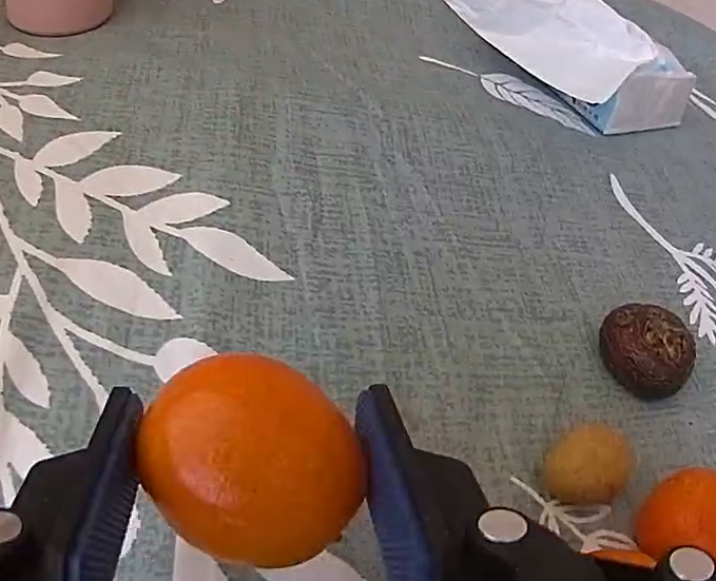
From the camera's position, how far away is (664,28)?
50.8cm

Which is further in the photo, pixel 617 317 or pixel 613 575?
pixel 617 317

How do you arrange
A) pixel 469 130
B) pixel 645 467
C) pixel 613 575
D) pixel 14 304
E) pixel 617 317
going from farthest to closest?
pixel 469 130 → pixel 617 317 → pixel 645 467 → pixel 14 304 → pixel 613 575

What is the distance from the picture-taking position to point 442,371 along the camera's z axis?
21.5 cm

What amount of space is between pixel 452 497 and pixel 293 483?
0.027 metres

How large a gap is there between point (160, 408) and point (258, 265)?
0.123m

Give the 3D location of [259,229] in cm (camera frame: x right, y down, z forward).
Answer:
(-3.6, -2.3, 23.9)

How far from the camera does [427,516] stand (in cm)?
8.7

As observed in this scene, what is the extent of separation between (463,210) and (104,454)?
210mm

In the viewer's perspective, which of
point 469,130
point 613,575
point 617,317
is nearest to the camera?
point 613,575

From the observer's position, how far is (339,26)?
373 millimetres

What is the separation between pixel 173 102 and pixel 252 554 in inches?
8.97

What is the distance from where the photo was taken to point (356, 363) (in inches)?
8.19

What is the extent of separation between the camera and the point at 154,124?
0.867 ft

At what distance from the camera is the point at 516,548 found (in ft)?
0.260

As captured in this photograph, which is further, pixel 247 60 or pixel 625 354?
pixel 247 60

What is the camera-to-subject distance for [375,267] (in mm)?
241

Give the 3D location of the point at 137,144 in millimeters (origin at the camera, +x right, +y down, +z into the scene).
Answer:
(-91, -60, 254)

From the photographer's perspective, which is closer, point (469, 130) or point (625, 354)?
point (625, 354)

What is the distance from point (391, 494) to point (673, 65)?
0.363 meters

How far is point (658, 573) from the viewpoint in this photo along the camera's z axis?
0.075 metres

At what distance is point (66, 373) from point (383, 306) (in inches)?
4.27

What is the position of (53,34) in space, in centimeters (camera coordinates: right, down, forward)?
(-16.5, -14.1, 30.9)
